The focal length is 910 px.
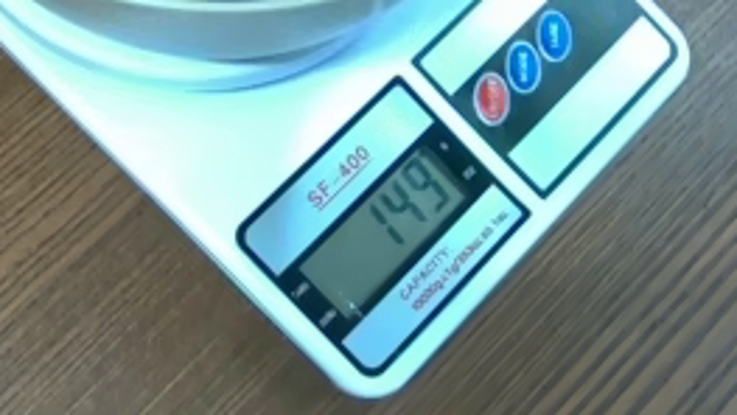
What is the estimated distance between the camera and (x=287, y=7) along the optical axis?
0.174 m

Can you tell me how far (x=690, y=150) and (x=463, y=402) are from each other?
0.111 metres

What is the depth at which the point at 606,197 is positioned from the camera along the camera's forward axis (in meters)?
0.292

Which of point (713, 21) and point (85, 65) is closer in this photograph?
point (85, 65)

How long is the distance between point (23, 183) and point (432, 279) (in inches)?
4.83

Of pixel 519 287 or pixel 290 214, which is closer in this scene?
pixel 290 214

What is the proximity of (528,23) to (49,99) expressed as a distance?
0.478ft

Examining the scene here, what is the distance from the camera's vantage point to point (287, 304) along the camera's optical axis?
0.246 metres

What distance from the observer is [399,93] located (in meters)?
0.263

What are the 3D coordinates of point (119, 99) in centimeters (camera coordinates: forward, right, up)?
(24.7, -6.9, 3.0)

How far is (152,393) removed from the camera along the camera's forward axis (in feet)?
0.830

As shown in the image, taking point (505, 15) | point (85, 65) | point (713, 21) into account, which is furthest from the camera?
point (713, 21)

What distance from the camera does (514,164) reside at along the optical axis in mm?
269

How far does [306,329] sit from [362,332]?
1.6 centimetres

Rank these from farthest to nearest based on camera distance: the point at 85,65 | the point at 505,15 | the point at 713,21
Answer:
the point at 713,21, the point at 505,15, the point at 85,65

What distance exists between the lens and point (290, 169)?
0.826ft

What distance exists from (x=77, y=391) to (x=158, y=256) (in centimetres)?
4.5

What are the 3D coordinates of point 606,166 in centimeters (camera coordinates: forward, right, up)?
(29.4, 7.3, 1.3)

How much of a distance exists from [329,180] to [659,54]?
11.1 cm

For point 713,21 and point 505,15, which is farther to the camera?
point 713,21

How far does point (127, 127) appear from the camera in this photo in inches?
9.67

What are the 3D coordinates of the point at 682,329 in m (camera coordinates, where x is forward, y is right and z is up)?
(0.286, 0.094, -0.037)

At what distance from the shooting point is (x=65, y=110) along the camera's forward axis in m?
0.250
